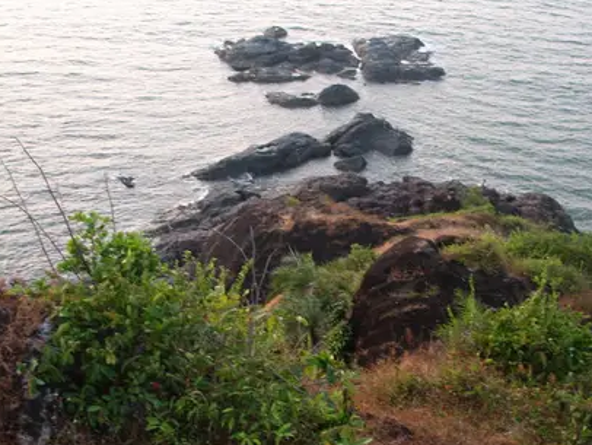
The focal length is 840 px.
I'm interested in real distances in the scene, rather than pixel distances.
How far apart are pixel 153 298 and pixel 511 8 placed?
62.6 meters

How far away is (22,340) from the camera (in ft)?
30.3

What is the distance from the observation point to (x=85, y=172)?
40.8 m

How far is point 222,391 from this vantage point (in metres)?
9.08

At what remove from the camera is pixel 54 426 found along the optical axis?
8.98m

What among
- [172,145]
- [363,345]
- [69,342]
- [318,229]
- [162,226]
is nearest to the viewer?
[69,342]

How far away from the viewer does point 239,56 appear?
56.1 m

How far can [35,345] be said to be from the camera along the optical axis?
919 cm

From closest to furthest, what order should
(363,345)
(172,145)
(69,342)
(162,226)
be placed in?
(69,342), (363,345), (162,226), (172,145)

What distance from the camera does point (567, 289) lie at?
2059cm

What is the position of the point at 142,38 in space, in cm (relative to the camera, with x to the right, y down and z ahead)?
(-1111, -1327, 6022)

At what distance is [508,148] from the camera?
4449 centimetres

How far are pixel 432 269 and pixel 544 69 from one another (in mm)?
39806

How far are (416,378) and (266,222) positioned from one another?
17280 millimetres

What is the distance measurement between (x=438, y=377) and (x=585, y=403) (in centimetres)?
223

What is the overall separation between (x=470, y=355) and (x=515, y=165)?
30280 mm

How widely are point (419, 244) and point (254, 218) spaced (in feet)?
41.5

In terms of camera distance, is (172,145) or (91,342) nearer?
(91,342)

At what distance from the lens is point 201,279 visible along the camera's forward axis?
33.3 ft

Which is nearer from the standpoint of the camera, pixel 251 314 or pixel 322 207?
pixel 251 314

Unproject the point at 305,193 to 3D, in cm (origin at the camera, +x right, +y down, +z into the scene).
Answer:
(41, -126, 3607)

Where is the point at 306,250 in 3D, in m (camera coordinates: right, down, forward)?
(0.36, 0.91, 27.55)

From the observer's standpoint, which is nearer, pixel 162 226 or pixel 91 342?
pixel 91 342
